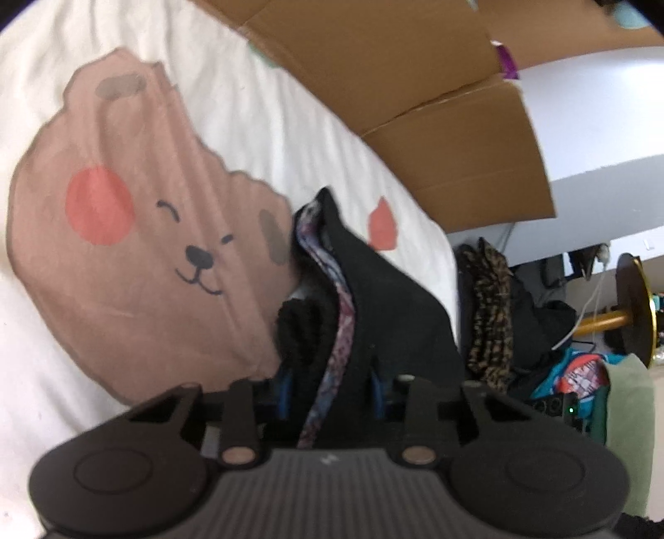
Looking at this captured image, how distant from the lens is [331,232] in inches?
7.80

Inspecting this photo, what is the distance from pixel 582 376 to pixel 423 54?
0.668m

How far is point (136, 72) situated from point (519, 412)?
241 mm

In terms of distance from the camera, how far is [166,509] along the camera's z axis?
1.46 inches

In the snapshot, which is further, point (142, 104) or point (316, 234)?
point (316, 234)

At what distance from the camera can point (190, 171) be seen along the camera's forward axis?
0.148 m

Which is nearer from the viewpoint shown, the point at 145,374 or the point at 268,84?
the point at 145,374

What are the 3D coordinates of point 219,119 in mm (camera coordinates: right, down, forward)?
(-75, -115, 173)

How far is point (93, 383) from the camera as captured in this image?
91 mm

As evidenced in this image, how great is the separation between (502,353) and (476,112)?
0.323m

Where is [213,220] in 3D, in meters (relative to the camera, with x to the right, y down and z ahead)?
(-0.065, -0.038, 0.156)

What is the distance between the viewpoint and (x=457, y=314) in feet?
1.410

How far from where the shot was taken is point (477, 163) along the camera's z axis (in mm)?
346

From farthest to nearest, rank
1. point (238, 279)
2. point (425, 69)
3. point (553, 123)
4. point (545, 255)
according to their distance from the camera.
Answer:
1. point (545, 255)
2. point (553, 123)
3. point (425, 69)
4. point (238, 279)

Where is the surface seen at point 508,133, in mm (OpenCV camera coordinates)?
(212, -186, 284)

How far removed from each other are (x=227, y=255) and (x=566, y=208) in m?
0.561

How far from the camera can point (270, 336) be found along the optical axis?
17.3 cm

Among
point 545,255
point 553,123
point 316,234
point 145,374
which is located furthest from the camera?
point 545,255

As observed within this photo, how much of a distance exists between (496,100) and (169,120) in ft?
1.046

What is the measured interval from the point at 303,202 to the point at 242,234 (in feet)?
0.231

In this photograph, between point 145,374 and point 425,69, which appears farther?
point 425,69

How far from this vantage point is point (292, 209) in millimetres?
215

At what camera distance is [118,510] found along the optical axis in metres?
0.034
